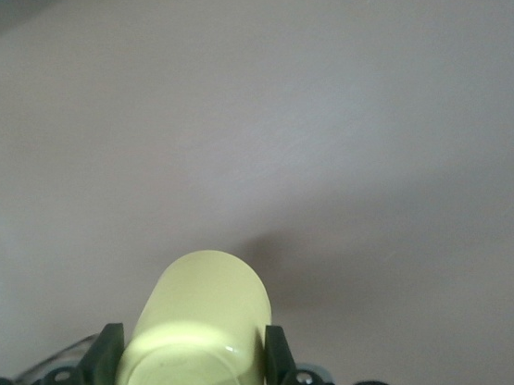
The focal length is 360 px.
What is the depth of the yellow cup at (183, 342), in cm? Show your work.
Physical size ~ 5.1 cm
Endpoints: (132, 337), (262, 350)
Size in the image = sqrt((262 - 132)**2 + (350 - 337)**2) = 131 px
Distance = focal length * physical size / size in the image = 360 * 5.1 / 131 = 14.0 cm
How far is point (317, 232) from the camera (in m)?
0.36
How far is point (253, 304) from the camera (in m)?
0.17
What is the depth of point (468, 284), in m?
0.34
